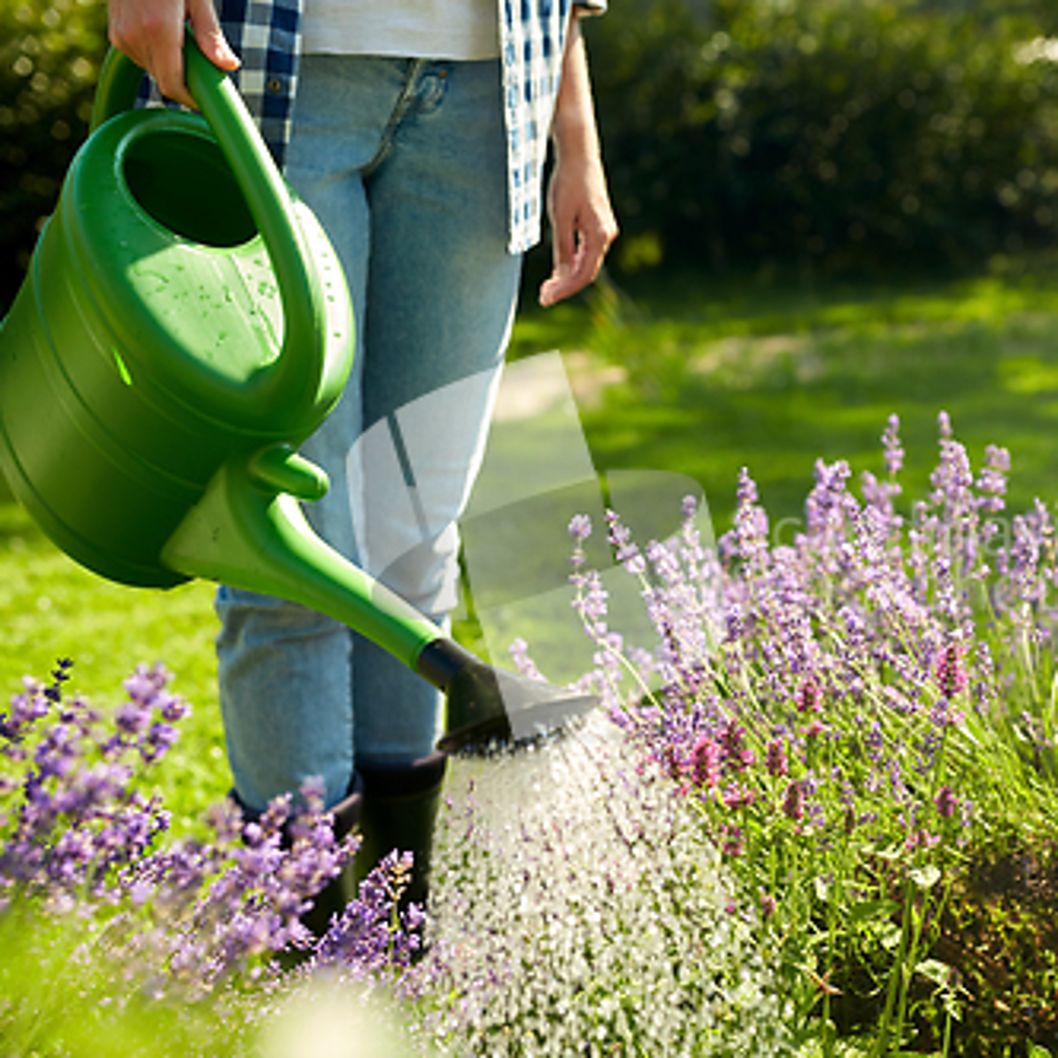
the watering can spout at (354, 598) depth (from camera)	1.38 m
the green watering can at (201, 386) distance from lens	1.36 m
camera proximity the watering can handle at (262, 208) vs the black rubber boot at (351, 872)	the watering can handle
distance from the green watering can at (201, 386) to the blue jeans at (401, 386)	0.35 m
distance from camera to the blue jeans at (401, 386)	1.69 m
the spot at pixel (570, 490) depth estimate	1.96 m
